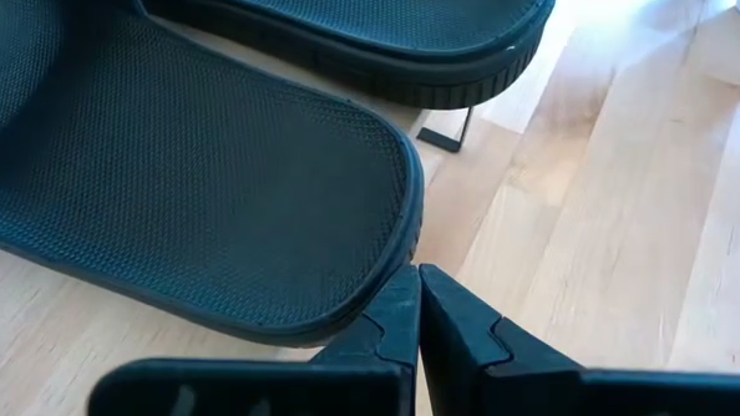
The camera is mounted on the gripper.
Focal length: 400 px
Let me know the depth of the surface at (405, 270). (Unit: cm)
Approximately 9.9 cm.
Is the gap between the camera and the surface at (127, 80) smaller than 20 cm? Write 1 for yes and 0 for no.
1
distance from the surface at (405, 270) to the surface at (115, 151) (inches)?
3.7 in or so.
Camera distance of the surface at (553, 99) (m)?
Somewhere near 0.340 m.
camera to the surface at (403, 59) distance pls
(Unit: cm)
13.0 cm, roughly.
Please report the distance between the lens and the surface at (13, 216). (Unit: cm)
Maybe 11.2 cm.
